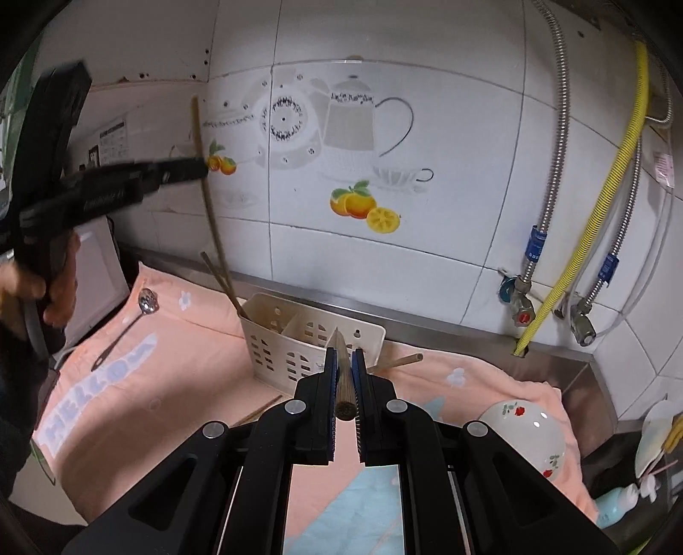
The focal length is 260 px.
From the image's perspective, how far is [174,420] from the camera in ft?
1.041

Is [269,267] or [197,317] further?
[197,317]

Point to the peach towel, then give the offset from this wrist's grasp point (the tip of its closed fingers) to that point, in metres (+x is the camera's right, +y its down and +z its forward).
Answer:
[171, 363], offset (-0.319, 0.101, 0.278)

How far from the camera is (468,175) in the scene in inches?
10.84

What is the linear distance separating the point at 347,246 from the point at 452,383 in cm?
29.3

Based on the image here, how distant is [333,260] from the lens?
0.400 meters

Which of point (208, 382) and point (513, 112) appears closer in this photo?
point (513, 112)

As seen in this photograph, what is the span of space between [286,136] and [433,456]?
37.5 cm

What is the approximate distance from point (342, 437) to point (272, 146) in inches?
17.06

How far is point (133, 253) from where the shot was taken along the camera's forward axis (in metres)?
0.517

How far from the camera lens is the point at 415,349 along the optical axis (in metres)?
0.403

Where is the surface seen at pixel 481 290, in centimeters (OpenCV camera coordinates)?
(21.0, 0.1, 35.2)

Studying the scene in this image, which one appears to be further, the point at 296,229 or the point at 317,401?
the point at 296,229

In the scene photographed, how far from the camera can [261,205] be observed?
384 mm

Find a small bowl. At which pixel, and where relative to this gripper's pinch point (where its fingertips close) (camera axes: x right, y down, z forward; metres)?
(529, 436), offset (0.320, 0.210, 0.178)

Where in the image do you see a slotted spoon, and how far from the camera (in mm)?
[148,302], 500 mm

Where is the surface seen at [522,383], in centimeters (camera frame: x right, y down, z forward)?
(32.0, 16.3, 36.0)

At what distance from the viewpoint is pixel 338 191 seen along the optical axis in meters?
0.339

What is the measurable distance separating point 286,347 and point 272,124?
307 mm

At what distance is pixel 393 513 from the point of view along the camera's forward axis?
24.4cm
